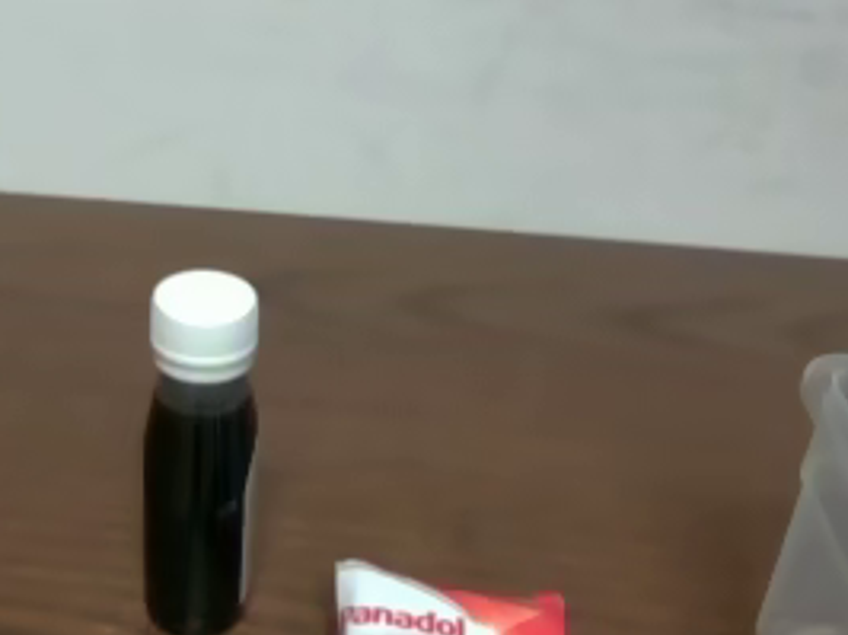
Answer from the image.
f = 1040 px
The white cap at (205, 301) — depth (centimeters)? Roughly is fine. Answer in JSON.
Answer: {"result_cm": 28}
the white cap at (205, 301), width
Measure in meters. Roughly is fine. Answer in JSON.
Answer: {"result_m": 0.03}
